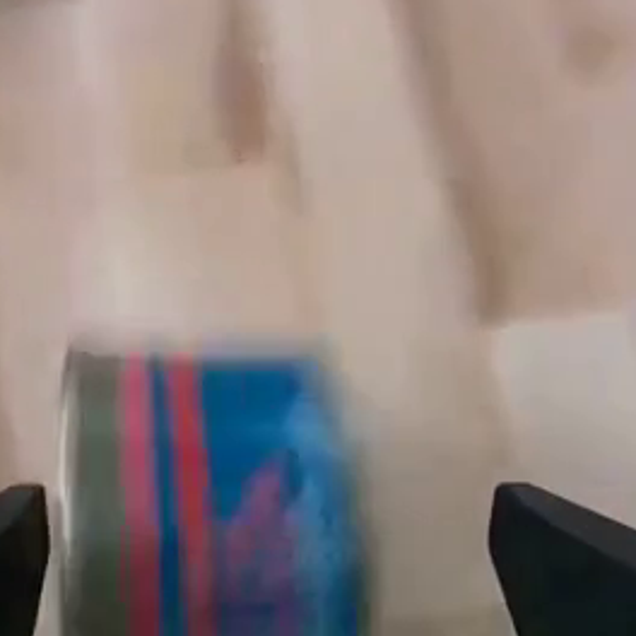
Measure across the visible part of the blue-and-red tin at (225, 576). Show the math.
Actual size: about 4.5 cm
Endpoints: (62, 582), (365, 572)
Size in pixels = sqrt((365 - 62)^2 + (582 - 572)^2) = 303 px
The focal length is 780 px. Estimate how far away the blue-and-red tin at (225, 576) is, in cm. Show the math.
Depth = focal length * actual size / size in pixels = 780 * 4.5 / 303 = 11.6 cm
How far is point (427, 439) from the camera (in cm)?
19.4
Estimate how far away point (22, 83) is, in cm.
21.6
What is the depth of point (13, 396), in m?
0.195
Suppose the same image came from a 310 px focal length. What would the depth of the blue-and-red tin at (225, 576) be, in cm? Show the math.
Depth = focal length * actual size / size in pixels = 310 * 4.5 / 303 = 4.6 cm
